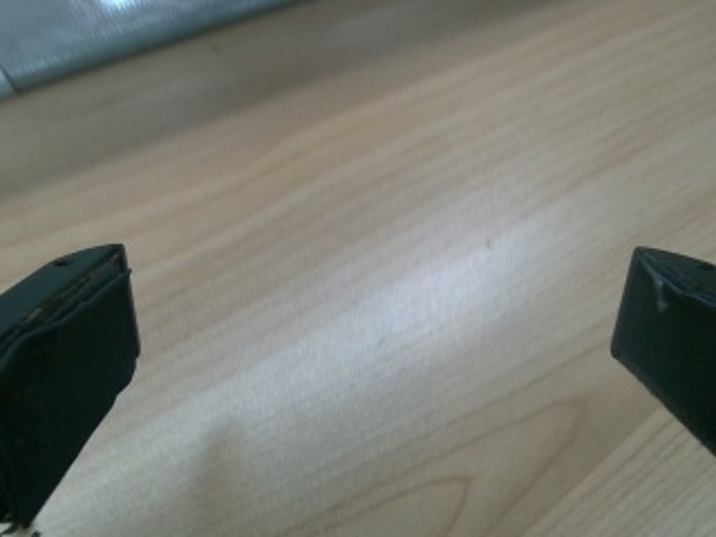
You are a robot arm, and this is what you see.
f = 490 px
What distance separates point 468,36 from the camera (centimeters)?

21.5 centimeters

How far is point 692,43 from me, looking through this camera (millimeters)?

220 millimeters

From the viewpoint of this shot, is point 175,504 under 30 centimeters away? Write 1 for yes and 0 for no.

1

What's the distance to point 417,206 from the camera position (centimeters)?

16.4 centimeters

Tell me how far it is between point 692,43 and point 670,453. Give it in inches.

7.4 inches

